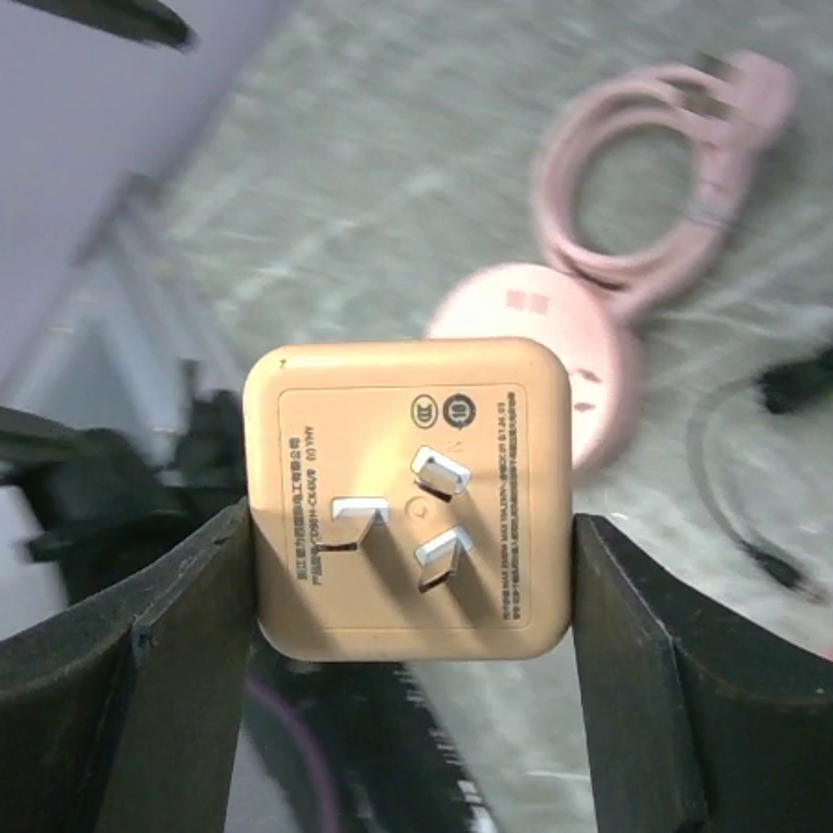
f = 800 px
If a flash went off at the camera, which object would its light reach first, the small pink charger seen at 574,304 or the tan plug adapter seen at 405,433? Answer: the tan plug adapter
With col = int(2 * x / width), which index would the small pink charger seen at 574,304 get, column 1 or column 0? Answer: column 1
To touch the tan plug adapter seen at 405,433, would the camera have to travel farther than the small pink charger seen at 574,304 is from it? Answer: no
